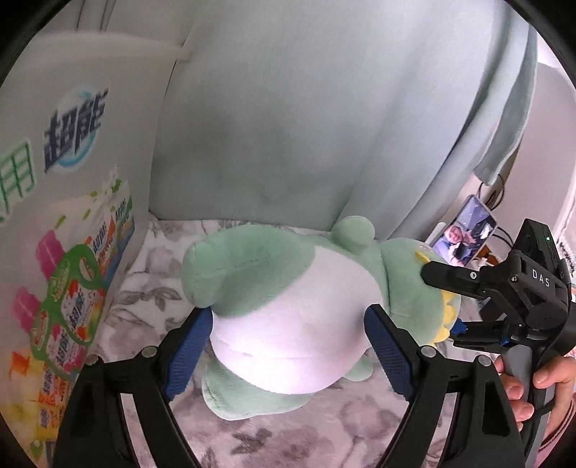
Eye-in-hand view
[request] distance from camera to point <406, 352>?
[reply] 7cm
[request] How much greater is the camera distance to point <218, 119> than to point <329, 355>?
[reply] 9cm
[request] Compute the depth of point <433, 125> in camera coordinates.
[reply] 20cm
